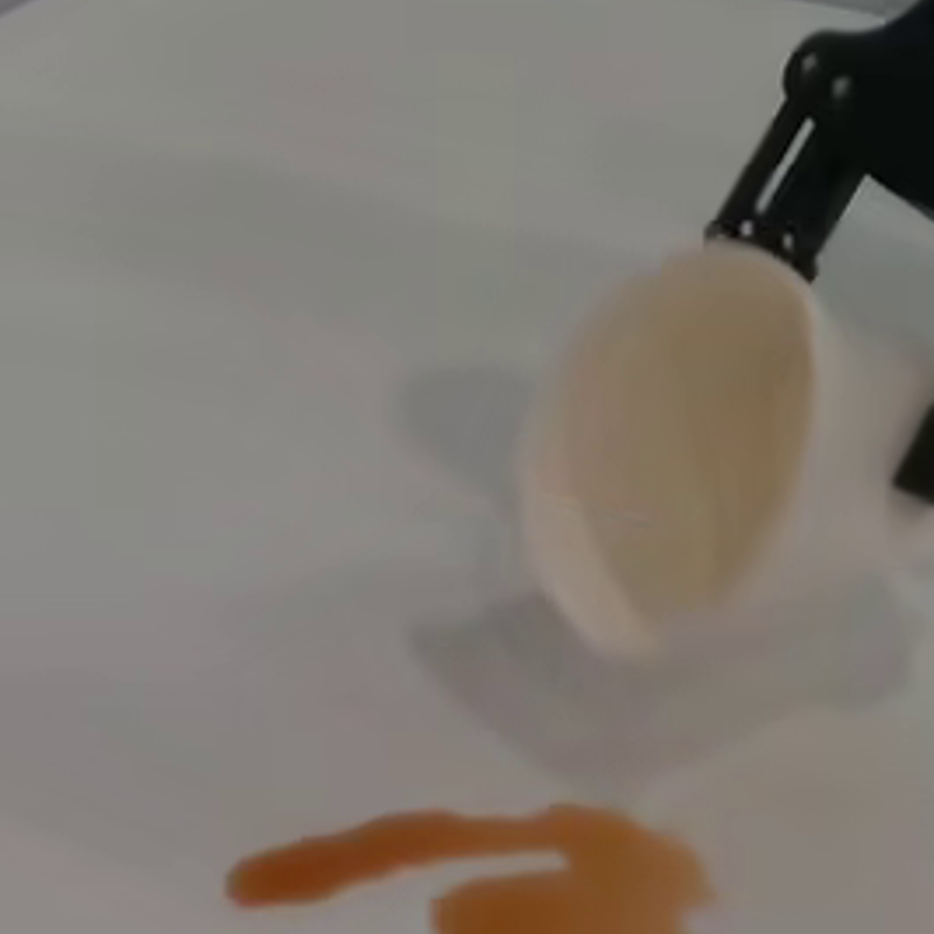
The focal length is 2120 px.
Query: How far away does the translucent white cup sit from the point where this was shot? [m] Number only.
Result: 0.416
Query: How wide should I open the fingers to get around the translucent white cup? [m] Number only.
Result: 0.084
